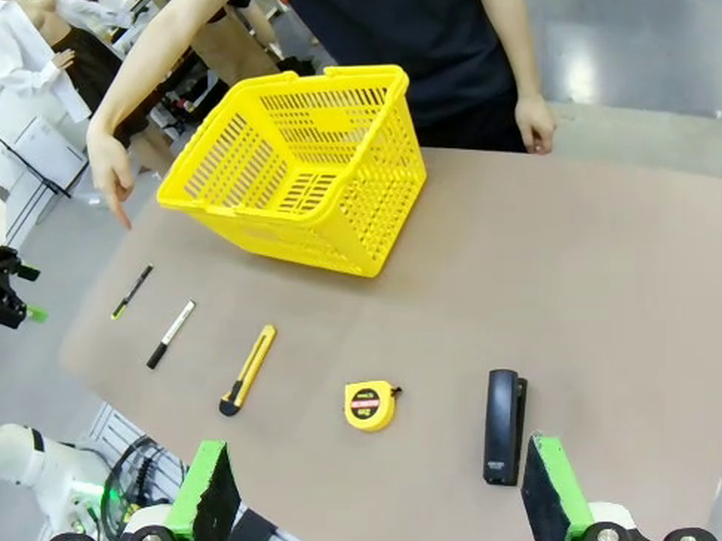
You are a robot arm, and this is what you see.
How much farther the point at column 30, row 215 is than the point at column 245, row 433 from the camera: 2.75 m.
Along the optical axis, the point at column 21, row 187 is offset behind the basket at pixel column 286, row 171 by 2.41 m.
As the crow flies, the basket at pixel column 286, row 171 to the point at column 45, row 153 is 3.17 m.
